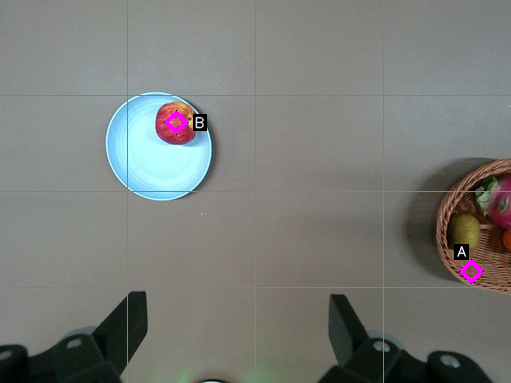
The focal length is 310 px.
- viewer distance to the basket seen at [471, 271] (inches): 22.9
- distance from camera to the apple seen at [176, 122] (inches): 20.1
